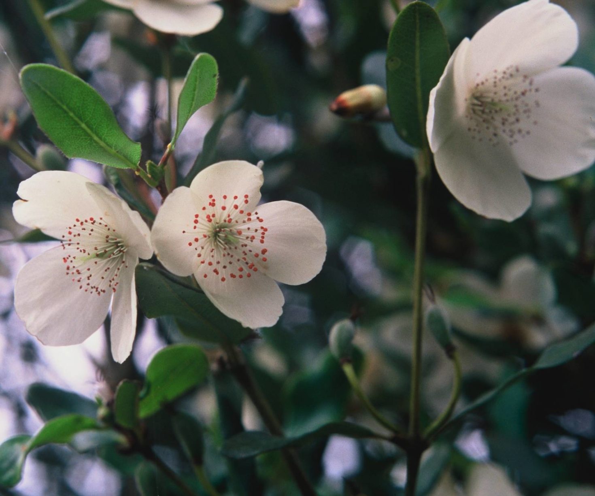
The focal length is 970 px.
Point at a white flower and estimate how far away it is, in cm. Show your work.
Pixel: (80, 262)
Edge pixels: (68, 173), (116, 360)
Size in the image = sqrt((116 - 68)^2 + (360 - 173)^2) = 193 px
Actual size ≈ 5.0 cm
Depth = focal length * actual size / size in the image = 970 * 5.0 / 193 = 25.1 cm
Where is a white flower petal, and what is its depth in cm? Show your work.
Pixel: (482, 175)
Edge pixels: (444, 141), (523, 212)
Size in the image = sqrt((523 - 444)^2 + (212 - 141)^2) = 106 px
Actual size ≈ 3.0 cm
Depth = focal length * actual size / size in the image = 970 * 3.0 / 106 = 27.5 cm
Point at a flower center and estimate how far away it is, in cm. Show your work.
Pixel: (228, 239)
Edge pixels: (221, 196), (236, 279)
Size in the image = sqrt((236 - 221)^2 + (279 - 196)^2) = 84 px
Actual size ≈ 2.2 cm
Depth = focal length * actual size / size in the image = 970 * 2.2 / 84 = 25.4 cm
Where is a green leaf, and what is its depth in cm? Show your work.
Pixel: (277, 442)
Edge pixels: (222, 448), (375, 433)
Size in the image = sqrt((375 - 222)^2 + (448 - 433)^2) = 154 px
Actual size ≈ 4.2 cm
Depth = focal length * actual size / size in the image = 970 * 4.2 / 154 = 26.5 cm
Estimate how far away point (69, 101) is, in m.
0.23
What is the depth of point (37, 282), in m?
0.25
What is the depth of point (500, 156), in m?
0.29
